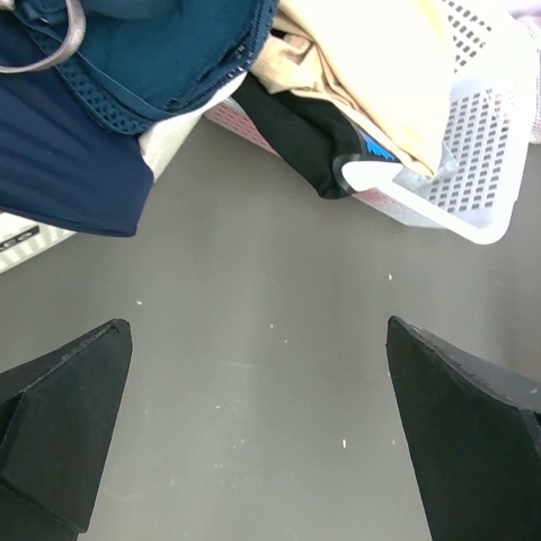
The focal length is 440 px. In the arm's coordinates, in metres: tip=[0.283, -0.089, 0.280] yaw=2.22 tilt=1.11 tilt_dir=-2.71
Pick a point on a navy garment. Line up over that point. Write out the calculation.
Navy garment: pixel (8, 143)
Spot straight below the gripper: (143, 345)
Gap right in the picture ≈ -0.087 m
Gap up in the picture ≈ 0.072 m
Picture right, in the arm's axes = (cos(yaw), sin(yaw)) = (cos(2.22), sin(2.22)) = (-0.605, 0.797)
Picture up, in the arm's axes = (-sin(yaw), cos(yaw)) = (-0.797, -0.605)
Move = gap right · picture right + gap up · picture up = -0.087 · (-0.605, 0.797) + 0.072 · (-0.797, -0.605) = (-0.005, -0.113) m
Target = tip + move = (0.283, -0.089) + (-0.005, -0.113) = (0.278, -0.202) m
Length of the move = √((-0.005)² + (-0.113)²) = 0.113 m
Lined up before moving (within 0.02 m)? 0.113 ≥ 0.02, so no
